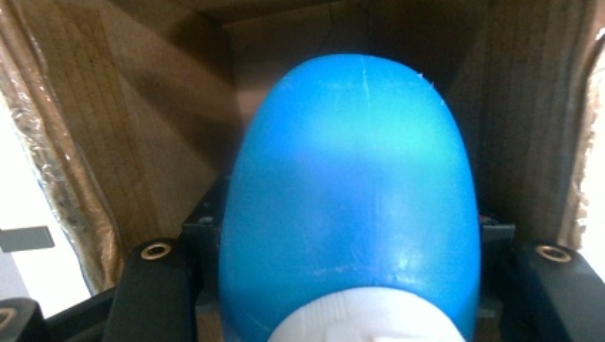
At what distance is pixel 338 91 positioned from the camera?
7.3 centimetres

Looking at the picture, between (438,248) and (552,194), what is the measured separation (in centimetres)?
3.4

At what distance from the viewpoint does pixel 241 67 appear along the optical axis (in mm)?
211

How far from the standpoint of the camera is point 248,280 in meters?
0.066

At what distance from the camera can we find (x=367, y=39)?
8.09 inches

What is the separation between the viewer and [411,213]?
0.065 m

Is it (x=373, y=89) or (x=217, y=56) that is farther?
(x=217, y=56)

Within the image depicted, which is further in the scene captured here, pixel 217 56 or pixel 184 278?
pixel 217 56

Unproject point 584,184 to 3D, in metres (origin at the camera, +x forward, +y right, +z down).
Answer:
(0.067, 0.062, 0.003)

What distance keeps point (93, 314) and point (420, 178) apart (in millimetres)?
76

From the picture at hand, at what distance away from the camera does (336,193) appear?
6.5cm

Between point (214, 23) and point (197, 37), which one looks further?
point (214, 23)

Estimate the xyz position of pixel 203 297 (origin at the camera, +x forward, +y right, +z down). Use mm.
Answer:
(79, -25, 32)

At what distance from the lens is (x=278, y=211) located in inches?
2.62

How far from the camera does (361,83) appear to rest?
74 millimetres

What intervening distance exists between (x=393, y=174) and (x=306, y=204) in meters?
0.020

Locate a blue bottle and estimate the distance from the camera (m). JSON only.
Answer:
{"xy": [350, 198], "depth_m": 0.065}
